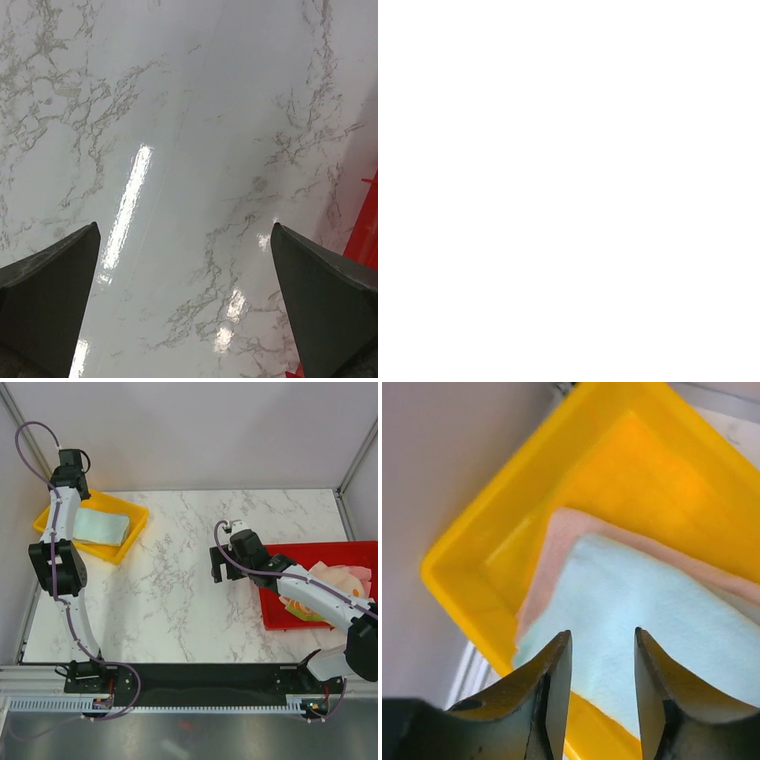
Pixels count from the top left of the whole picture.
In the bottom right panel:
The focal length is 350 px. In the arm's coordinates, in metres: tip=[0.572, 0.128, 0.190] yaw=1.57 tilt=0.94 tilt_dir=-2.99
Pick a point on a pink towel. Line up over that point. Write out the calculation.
Pink towel: pixel (549, 551)
Spot straight below the gripper: (637, 626)
Error right in the image ≈ -0.079 m
Error up in the image ≈ 0.065 m
Image right, in the arm's axes = (cos(yaw), sin(yaw)) = (cos(1.57), sin(1.57)) = (0.001, 1.000)
Image up, in the arm's axes = (-sin(yaw), cos(yaw)) = (-1.000, 0.001)
Move = error right × image right + error up × image up = -0.079 × (0.001, 1.000) + 0.065 × (-1.000, 0.001) = (-0.065, -0.079) m
New position = tip + move = (0.572, 0.128) + (-0.065, -0.079) = (0.507, 0.049) m
Distance to move = √((-0.065)² + (-0.079)²) = 0.102 m
Lined up to begin with (within 0.02 m)? 0.102 ≥ 0.02, so no
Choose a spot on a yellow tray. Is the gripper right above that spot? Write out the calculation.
Yellow tray: pixel (486, 524)
Spot straight below the gripper: (637, 626)
Error right in the image ≈ -0.130 m
Error up in the image ≈ 0.087 m
Image right, in the arm's axes = (cos(yaw), sin(yaw)) = (cos(1.57), sin(1.57)) = (0.001, 1.000)
Image up, in the arm's axes = (-sin(yaw), cos(yaw)) = (-1.000, 0.001)
Move = error right × image right + error up × image up = -0.130 × (0.001, 1.000) + 0.087 × (-1.000, 0.001) = (-0.087, -0.130) m
New position = tip + move = (0.572, 0.128) + (-0.087, -0.130) = (0.485, -0.002) m
Distance to move = √((-0.087)² + (-0.130)²) = 0.156 m
Lined up (within 0.02 m)? 0.156 ≥ 0.02, so no
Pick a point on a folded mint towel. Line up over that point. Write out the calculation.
Folded mint towel: pixel (689, 648)
Spot straight below the gripper: (637, 626)
Error right in the image ≈ 0.039 m
Error up in the image ≈ -0.017 m
Image right, in the arm's axes = (cos(yaw), sin(yaw)) = (cos(1.57), sin(1.57)) = (0.001, 1.000)
Image up, in the arm's axes = (-sin(yaw), cos(yaw)) = (-1.000, 0.001)
Move = error right × image right + error up × image up = 0.039 × (0.001, 1.000) + (-0.017) × (-1.000, 0.001) = (0.017, 0.039) m
New position = tip + move = (0.572, 0.128) + (0.017, 0.039) = (0.589, 0.167) m
Distance to move = √(0.017² + 0.039²) = 0.043 m
Lined up to begin with (within 0.02 m)? 0.043 ≥ 0.02, so no
